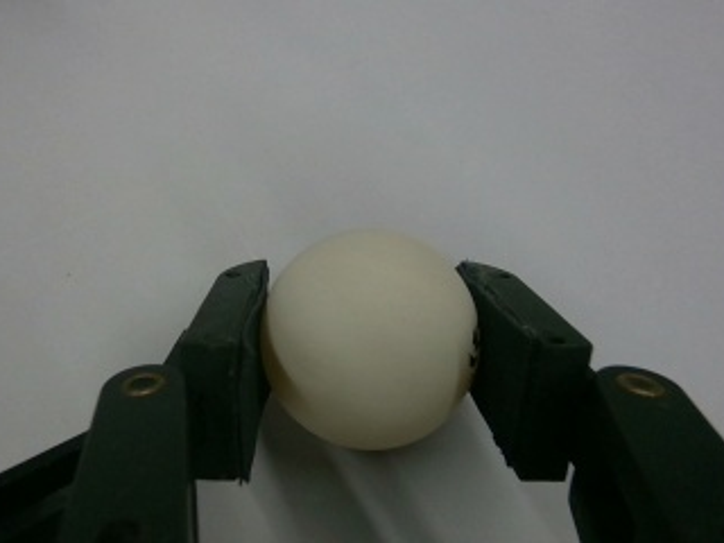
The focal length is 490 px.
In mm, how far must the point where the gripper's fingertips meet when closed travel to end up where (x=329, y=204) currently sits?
31

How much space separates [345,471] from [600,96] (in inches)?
5.51

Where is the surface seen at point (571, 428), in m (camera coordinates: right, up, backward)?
(0.028, -0.021, -0.068)

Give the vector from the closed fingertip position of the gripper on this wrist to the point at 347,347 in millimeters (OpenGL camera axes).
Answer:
(-2, -3, 50)

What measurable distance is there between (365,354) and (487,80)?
0.128 meters

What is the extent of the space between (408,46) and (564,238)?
81 mm

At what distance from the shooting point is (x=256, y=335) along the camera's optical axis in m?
0.074

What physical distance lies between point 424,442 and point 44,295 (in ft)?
0.304

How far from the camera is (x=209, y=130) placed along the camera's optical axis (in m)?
0.137

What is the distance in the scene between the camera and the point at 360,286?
0.066 meters

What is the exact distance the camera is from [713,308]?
0.427ft

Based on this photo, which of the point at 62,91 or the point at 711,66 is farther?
the point at 711,66

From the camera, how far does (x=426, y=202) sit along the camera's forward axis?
0.135 m

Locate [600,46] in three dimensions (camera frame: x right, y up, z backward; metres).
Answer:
(0.081, 0.077, -0.174)

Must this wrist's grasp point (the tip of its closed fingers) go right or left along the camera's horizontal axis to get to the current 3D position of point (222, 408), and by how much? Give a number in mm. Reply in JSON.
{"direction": "left", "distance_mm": 18}

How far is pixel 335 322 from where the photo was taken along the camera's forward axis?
0.064 meters

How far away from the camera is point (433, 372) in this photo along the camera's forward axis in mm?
64

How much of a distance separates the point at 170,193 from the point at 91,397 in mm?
55

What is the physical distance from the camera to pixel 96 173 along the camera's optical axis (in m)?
0.126

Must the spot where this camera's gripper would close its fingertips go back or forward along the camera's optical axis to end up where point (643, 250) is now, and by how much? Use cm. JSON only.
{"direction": "forward", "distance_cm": 2.4}

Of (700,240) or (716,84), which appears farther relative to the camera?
(716,84)

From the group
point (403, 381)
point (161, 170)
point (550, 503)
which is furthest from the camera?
point (161, 170)

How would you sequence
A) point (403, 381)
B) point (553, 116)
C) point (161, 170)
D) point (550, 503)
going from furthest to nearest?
point (553, 116)
point (161, 170)
point (550, 503)
point (403, 381)

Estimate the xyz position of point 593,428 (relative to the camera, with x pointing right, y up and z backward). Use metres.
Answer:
(0.029, -0.020, -0.064)

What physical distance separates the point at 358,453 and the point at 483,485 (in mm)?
26

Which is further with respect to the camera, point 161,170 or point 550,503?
point 161,170

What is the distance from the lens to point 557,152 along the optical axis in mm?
149
